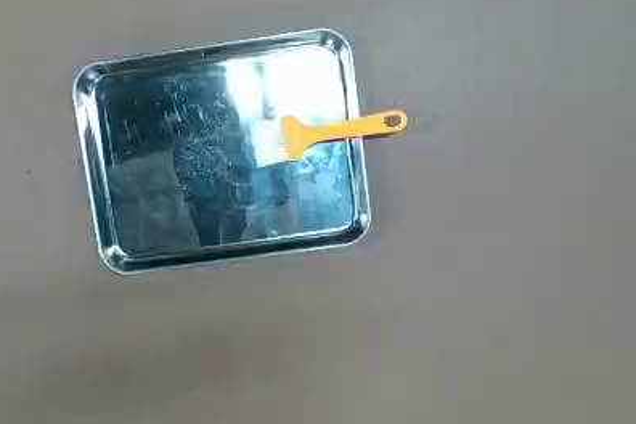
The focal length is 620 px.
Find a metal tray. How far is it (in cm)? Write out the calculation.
Pixel: (179, 191)
Edge pixels: (208, 47), (237, 257)
Span in the image = sqrt((237 - 208)^2 + (257 - 47)^2) = 212 px
True span ≈ 20.5 cm
Depth = focal length * true span / span in the image = 620 * 20.5 / 212 = 60.0 cm
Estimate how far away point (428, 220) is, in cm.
60.9
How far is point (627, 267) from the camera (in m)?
0.606
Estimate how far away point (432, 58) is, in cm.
59.1
